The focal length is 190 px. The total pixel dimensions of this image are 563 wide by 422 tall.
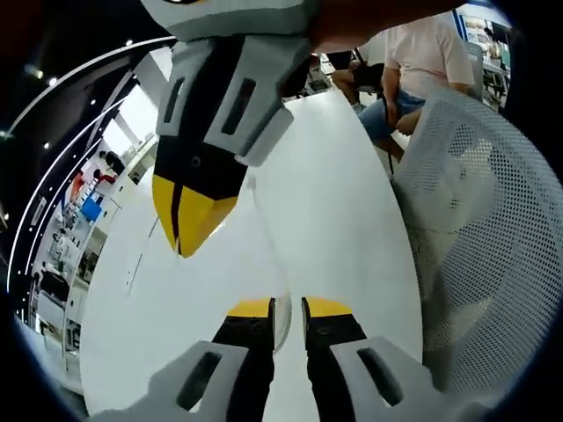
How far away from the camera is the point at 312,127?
0.428 m

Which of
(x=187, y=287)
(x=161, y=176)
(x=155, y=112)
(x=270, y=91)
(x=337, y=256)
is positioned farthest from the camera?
(x=155, y=112)

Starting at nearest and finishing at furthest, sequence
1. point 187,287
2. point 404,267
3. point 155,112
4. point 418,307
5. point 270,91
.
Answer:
point 270,91 → point 418,307 → point 404,267 → point 187,287 → point 155,112

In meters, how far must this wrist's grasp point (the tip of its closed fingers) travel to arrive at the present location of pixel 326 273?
0.096

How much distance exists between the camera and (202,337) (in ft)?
0.653

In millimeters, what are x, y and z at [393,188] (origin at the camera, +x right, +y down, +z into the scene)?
(162, -37, 249)

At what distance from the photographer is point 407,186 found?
0.216 meters

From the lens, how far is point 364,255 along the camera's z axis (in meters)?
0.200

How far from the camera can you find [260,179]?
0.366 metres

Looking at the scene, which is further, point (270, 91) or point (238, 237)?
point (238, 237)

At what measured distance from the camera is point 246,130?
7.2 centimetres

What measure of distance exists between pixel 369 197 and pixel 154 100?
515.3cm

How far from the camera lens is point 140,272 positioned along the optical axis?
0.341 m

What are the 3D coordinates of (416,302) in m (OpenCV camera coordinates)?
(0.135, 0.094, 0.142)

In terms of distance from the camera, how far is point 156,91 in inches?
113.27

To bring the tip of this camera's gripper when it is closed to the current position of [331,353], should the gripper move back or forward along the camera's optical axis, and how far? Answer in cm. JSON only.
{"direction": "back", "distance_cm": 7.3}

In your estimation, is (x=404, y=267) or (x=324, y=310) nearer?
(x=324, y=310)

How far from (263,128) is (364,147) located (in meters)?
0.303

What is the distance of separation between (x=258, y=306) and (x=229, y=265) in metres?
0.183

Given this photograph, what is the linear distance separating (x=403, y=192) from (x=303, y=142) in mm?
248

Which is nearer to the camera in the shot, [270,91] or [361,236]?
[270,91]

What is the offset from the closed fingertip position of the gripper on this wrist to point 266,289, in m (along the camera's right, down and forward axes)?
(-0.022, 0.046, 0.094)

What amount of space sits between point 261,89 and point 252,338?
0.105 m

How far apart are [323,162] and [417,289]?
0.858 feet

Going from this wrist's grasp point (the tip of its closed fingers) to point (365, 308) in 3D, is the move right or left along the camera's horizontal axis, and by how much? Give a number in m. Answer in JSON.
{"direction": "right", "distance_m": 0.085}

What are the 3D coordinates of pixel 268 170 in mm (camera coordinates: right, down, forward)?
(-37, -88, 376)

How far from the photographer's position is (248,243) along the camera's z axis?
276mm
